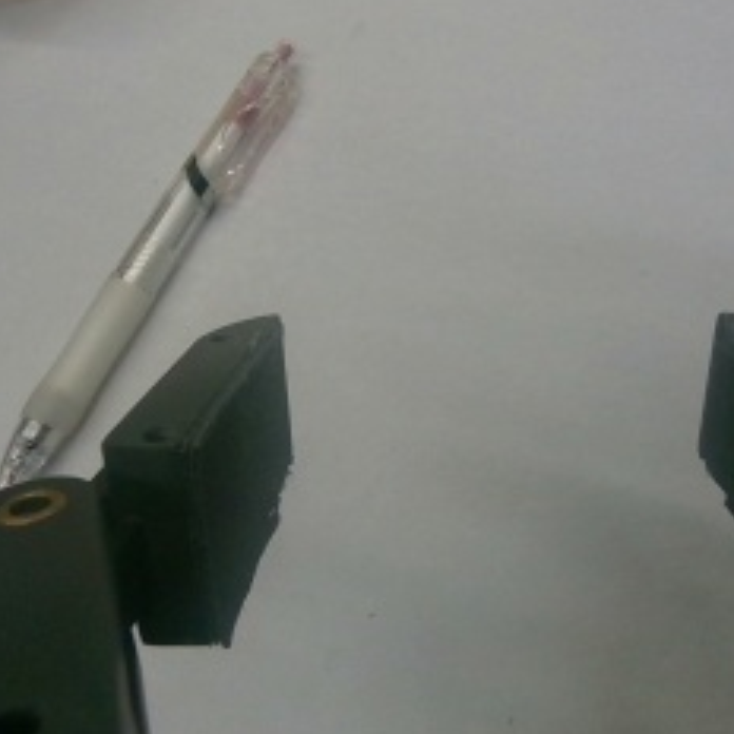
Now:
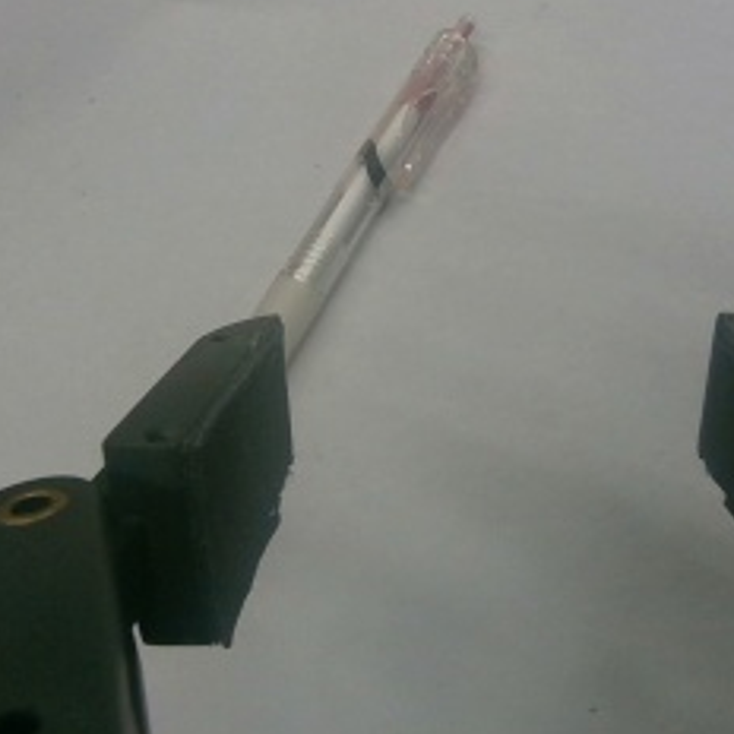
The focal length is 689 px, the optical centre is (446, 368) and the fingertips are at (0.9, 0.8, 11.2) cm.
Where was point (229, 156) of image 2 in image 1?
[73, 179]
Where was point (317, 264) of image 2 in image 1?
[146, 266]
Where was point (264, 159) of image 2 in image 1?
[104, 180]
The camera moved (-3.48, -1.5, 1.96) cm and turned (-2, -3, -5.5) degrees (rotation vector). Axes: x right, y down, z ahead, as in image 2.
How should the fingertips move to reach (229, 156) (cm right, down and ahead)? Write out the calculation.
Match in image 1: (73, 179)
Lens distortion: small
With the camera's turn undone = (73, 179) rotated by (2, 3, 5.5) degrees = (135, 125)
Disparity in x = 135 - 229 = -94 px
Pixels from centre = 135 - 446 = -311 px
Depth = (focal length * move right - pixels from centre * move ahead) / disparity = (689 * (-3.48) - (-311) * 1.96) / (-94) = (-2397.72 - (-609.56)) / (-94) = -1788.16 / (-94) = 19.0 cm
Right of the camera = (x - centre x) * depth / focal length = (229 - 446) * 19.0 / 689 = -6.0 cm
Down from the camera = (y - centre y) * depth / focal length = (156 - 368) * 19.0 / 689 = -5.8 cm
From the fingertips = (right, down, depth) - fingertips = (-6.0, -5.8, 19.0) - (0.9, 0.8, 11.2) = (-6.9, -6.6, 7.8) cm
Would closing now pinch that exact spot? no
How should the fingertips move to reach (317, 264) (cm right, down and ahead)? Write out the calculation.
Match in image 1: (146, 266)
Lens distortion: small
With the camera's turn undone = (146, 266) rotated by (2, 3, 5.5) degrees = (198, 217)
Disparity in x = 198 - 317 = -119 px
Pixels from centre = 198 - 446 = -248 px
Depth = (focal length * move right - pixels from centre * move ahead) / disparity = (689 * (-3.48) - (-248) * 1.96) / (-119) = (-2397.72 - (-486.08)) / (-119) = -1911.64 / (-119) = 16.1 cm
Right of the camera = (x - centre x) * depth / focal length = (317 - 446) * 16.1 / 689 = -3.0 cm
Down from the camera = (y - centre y) * depth / focal length = (264 - 368) * 16.1 / 689 = -2.4 cm
From the fingertips = (right, down, depth) - fingertips = (-3.0, -2.4, 16.1) - (0.9, 0.8, 11.2) = (-3.9, -3.2, 4.9) cm
Would closing now pinch that exact spot? no
